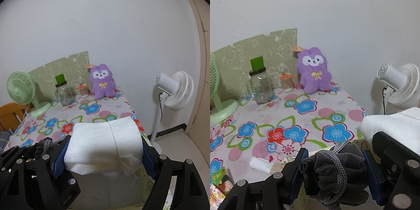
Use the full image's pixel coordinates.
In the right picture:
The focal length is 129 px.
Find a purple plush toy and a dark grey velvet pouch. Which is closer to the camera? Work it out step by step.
Purple plush toy: at (314, 71), depth ≈ 50.3 cm
Dark grey velvet pouch: at (333, 172), depth ≈ 8.0 cm
Comparison: 8.0 < 50.3
Closer: dark grey velvet pouch
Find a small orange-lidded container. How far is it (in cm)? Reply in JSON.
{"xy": [286, 81], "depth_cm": 52.1}
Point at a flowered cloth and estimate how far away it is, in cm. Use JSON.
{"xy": [291, 118], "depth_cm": 39.4}
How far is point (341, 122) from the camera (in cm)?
37.8
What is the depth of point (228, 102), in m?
0.461
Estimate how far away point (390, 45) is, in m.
0.674
